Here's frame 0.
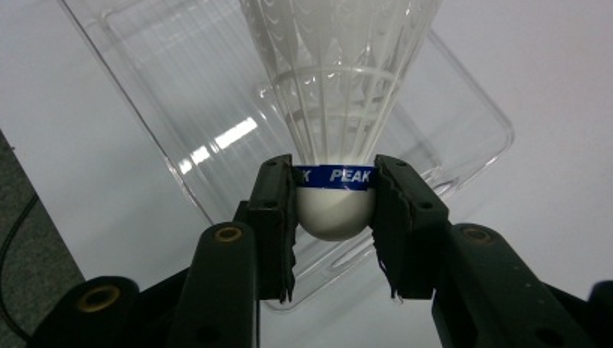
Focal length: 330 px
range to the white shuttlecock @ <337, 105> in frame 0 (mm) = 87
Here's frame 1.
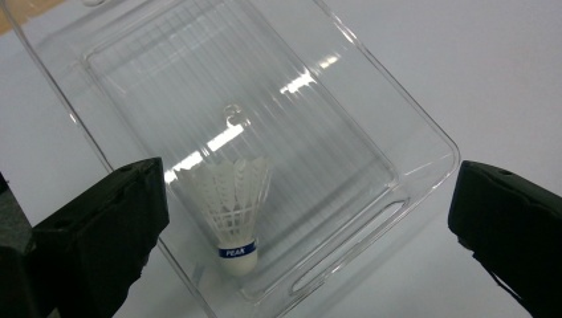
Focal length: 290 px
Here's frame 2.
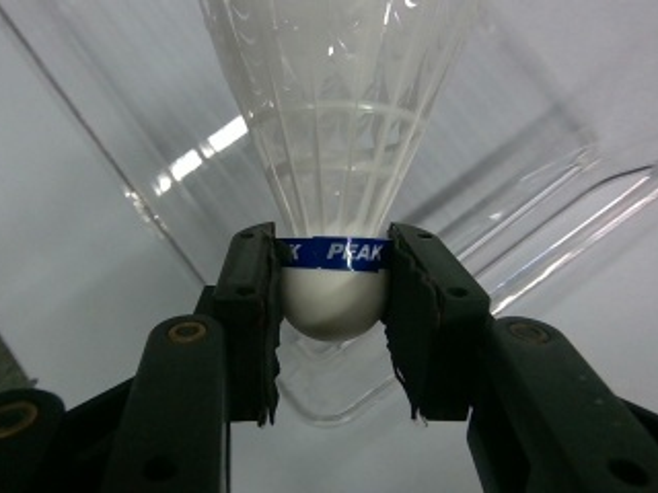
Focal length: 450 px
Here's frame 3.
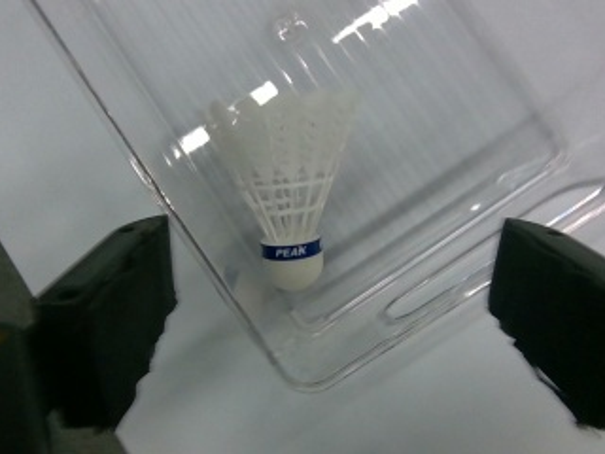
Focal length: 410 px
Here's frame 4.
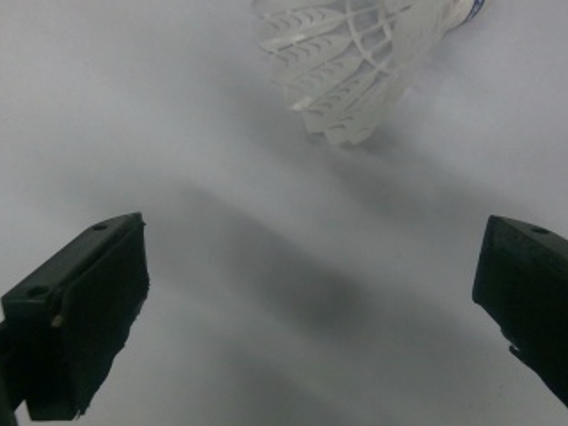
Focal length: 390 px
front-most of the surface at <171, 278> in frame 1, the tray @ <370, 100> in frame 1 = surface at <171, 278> in frame 1
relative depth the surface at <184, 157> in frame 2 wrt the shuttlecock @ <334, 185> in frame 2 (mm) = 95
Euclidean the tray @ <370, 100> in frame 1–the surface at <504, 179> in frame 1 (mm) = 180
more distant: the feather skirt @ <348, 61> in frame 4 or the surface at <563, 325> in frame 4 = feather skirt @ <348, 61> in frame 4
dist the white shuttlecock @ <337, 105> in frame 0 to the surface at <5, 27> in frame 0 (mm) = 291
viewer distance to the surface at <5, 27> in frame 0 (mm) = 238
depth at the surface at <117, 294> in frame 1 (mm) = 65
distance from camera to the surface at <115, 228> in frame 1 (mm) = 66
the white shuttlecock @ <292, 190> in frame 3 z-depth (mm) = 160
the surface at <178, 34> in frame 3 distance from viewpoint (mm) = 195
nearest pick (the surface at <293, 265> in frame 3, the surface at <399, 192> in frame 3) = surface at <293, 265> in frame 3
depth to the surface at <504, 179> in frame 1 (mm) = 72
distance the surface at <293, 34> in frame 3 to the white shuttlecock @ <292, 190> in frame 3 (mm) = 84
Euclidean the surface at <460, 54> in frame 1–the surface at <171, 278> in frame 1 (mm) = 303
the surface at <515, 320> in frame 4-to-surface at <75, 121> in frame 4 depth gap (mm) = 55
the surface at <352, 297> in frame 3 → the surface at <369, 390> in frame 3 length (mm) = 44
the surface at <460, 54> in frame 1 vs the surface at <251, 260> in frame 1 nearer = surface at <251, 260> in frame 1
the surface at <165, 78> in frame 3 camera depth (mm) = 195
